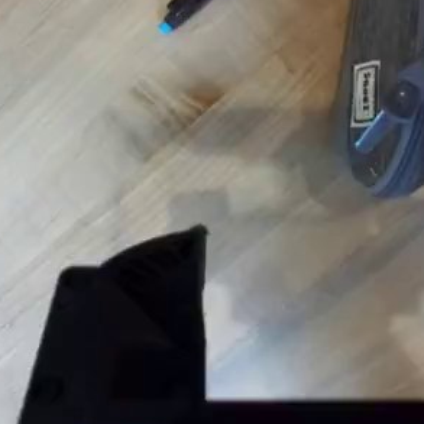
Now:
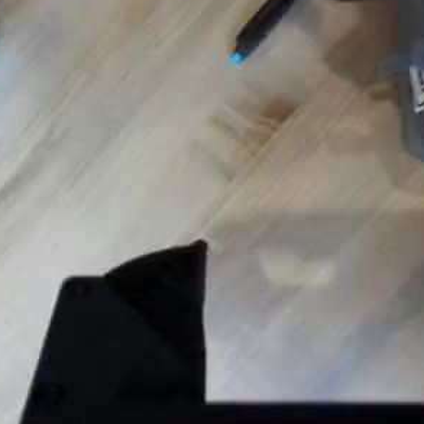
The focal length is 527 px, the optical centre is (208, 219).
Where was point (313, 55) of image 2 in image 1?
[248, 37]
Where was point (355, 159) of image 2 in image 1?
[276, 158]
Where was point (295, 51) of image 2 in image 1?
[230, 29]
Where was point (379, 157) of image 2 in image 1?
[301, 159]
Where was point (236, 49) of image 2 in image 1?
[167, 18]
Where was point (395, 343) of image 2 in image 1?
[287, 342]
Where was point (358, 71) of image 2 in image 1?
[293, 64]
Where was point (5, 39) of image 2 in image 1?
out of view
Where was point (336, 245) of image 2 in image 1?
[245, 242]
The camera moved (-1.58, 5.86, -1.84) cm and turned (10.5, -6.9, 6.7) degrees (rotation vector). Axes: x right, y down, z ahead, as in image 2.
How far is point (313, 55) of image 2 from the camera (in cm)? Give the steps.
Same point in image 1: (248, 37)
Lens distortion: small
With the camera's turn undone = (248, 37) rotated by (-10.5, 6.9, -6.7) degrees = (294, 131)
Shift in y = 131 - 55 = 76 px
Pixels from centre = 131 - 219 = -88 px
Depth = (focal length * move down - pixels from centre * move ahead) / shift = (527 * 5.86 - (-88) * (-1.84)) / 76 = (3088.22 - 161.92) / 76 = 2926.3 / 76 = 38.5 cm
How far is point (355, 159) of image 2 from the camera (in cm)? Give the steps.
Same point in image 1: (276, 158)
Lens distortion: small
With the camera's turn undone = (276, 158) rotated by (-10.5, 6.9, -6.7) degrees = (339, 243)
Shift in y = 243 - 159 = 84 px
Pixels from centre = 243 - 219 = 24 px
Depth = (focal length * move down - pixels from centre * move ahead) / shift = (527 * 5.86 - 24 * (-1.84)) / 84 = (3088.22 - (-44.16)) / 84 = 3132.38 / 84 = 37.3 cm
